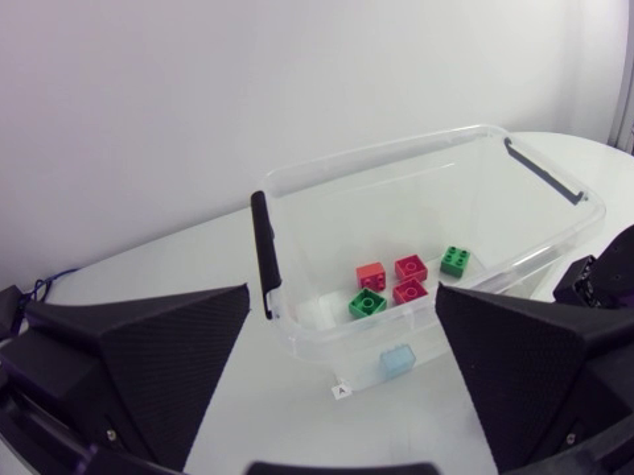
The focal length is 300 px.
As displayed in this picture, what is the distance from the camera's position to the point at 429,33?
1.439 feet

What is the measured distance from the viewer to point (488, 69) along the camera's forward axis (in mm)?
518

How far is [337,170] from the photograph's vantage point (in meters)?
0.29

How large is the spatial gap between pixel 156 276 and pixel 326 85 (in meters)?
0.44

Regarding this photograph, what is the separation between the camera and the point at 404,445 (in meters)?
0.23

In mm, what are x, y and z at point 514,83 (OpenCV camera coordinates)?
(495, -384, 561)

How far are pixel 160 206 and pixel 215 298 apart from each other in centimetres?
50.6

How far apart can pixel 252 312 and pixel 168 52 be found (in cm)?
39.9

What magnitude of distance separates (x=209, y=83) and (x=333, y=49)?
0.689 ft

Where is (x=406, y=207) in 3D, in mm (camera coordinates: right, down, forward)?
(101, -33, 328)

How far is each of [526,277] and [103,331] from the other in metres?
0.21

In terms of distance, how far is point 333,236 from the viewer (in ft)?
1.08

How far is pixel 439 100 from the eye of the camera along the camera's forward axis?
1.778 ft

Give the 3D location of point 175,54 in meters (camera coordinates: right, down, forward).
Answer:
(-0.222, -0.269, 0.354)

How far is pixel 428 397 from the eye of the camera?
10.21 inches

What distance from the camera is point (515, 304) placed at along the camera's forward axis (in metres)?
0.06

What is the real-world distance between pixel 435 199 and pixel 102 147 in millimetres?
523

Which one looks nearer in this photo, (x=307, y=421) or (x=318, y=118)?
(x=307, y=421)

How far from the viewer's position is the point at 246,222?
0.52 m

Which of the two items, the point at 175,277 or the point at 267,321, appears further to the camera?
the point at 175,277

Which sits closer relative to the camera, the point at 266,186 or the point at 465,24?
the point at 266,186

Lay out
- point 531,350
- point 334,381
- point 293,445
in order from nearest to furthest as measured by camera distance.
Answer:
point 531,350
point 293,445
point 334,381

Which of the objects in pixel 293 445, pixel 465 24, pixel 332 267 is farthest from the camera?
pixel 465 24
